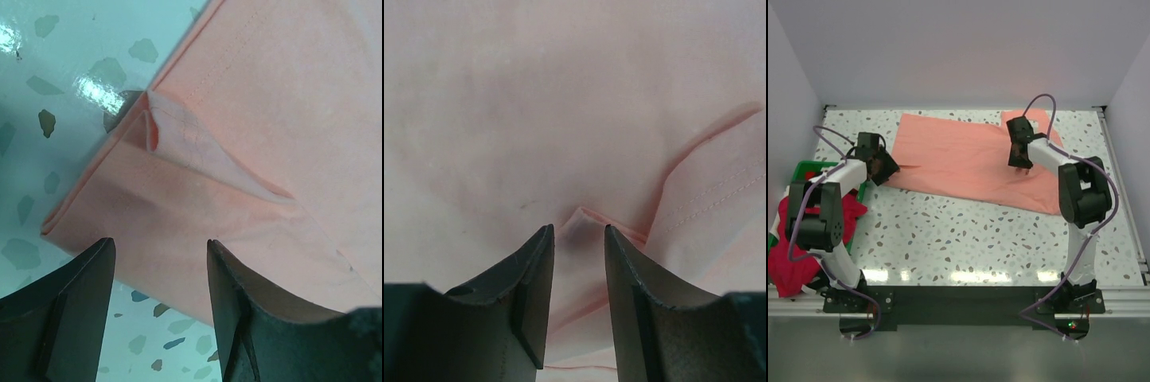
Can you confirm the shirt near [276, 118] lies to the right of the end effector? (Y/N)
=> Y
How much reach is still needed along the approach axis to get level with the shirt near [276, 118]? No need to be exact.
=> Roughly 82 millimetres ahead of the tips.
